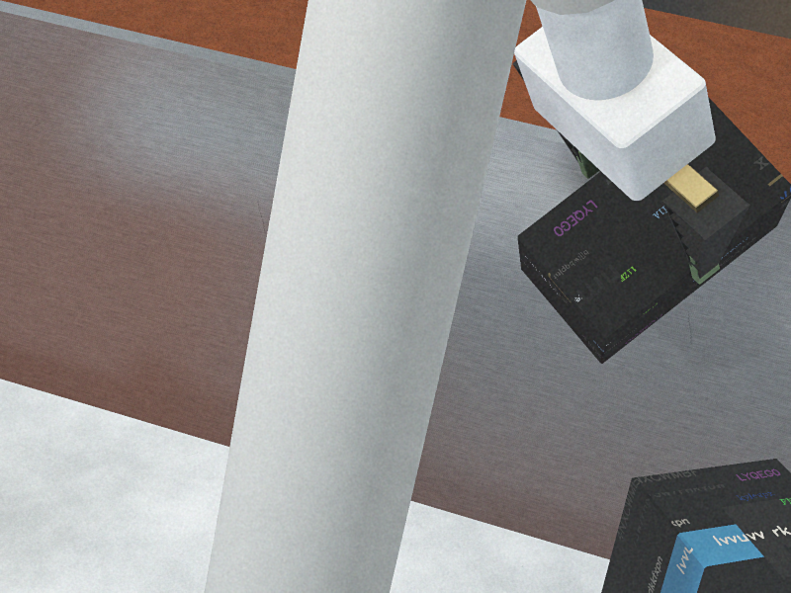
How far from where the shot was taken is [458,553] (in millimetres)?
750

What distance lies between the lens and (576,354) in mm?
929

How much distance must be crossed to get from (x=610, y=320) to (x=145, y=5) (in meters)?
3.611

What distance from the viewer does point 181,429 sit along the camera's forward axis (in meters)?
1.065

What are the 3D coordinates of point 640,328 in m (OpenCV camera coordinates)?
(0.145, 0.019, 0.793)

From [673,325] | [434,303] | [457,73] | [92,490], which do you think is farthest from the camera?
[673,325]

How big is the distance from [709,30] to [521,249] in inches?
162.06

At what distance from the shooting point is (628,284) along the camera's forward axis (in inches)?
29.57

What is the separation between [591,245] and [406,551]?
7.90 inches

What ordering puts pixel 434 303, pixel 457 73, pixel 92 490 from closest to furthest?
1. pixel 457 73
2. pixel 434 303
3. pixel 92 490

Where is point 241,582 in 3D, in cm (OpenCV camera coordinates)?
(-4.3, 8.0, 37.7)

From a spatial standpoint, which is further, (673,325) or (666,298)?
(673,325)

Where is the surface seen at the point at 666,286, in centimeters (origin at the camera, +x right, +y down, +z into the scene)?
(15.1, -0.6, 74.8)

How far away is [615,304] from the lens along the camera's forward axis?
74.9cm

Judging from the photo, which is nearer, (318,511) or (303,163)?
(303,163)

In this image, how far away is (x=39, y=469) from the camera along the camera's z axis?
76.7 cm

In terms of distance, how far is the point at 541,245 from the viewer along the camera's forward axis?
763 millimetres

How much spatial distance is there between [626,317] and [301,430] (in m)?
0.420

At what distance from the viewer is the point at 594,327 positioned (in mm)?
748

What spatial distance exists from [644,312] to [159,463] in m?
0.294

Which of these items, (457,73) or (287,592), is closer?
(457,73)

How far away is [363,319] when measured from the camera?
34.4 cm

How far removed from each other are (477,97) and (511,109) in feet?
11.362
